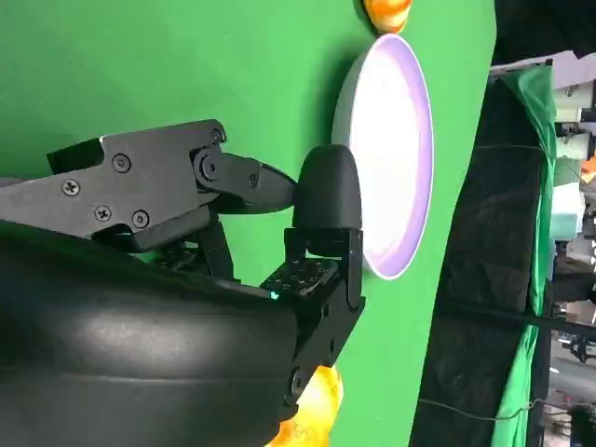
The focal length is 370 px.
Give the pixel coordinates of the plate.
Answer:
(391, 158)

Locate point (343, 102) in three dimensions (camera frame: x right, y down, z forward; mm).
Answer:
(29, -81, 238)

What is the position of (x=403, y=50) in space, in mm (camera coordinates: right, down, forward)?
(86, -144, 295)

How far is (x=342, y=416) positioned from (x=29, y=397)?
301mm

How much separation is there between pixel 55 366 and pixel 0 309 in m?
0.01

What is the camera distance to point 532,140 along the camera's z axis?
1083 mm

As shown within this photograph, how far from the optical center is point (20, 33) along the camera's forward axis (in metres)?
0.12

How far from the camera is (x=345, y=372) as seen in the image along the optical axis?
0.984 ft

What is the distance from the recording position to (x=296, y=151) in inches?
9.03

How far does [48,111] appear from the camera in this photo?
0.406 ft

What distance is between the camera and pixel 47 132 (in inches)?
4.91

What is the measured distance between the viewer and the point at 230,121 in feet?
0.61

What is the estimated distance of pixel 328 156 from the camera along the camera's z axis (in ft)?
0.42
